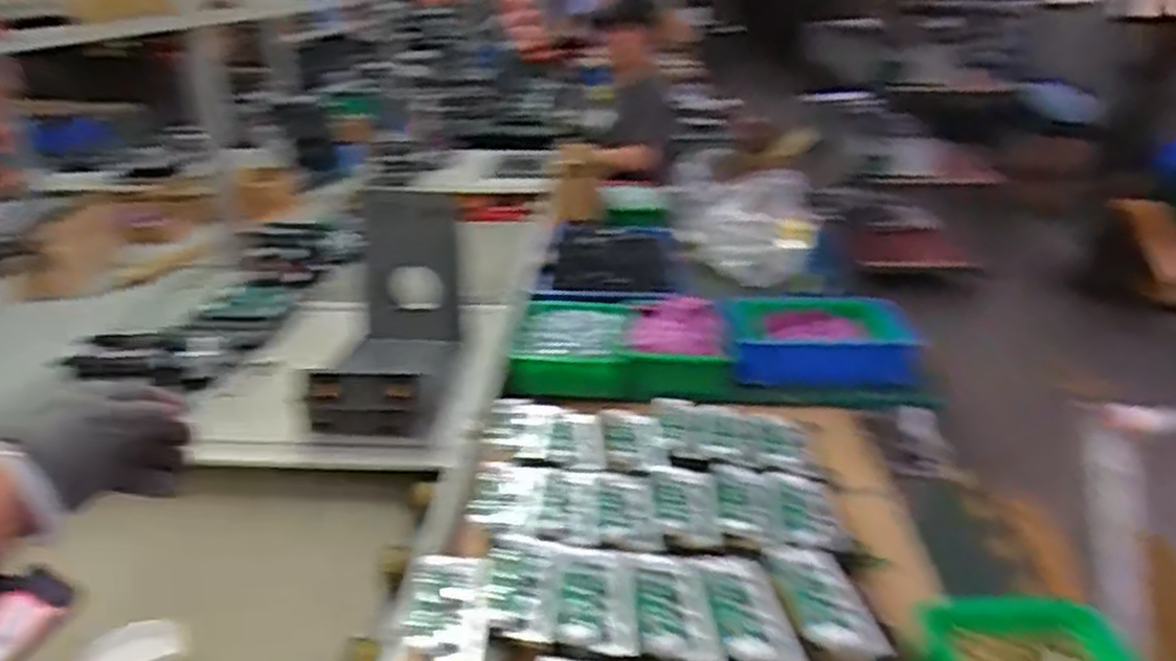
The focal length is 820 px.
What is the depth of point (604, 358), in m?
1.381
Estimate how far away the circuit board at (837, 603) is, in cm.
71.3
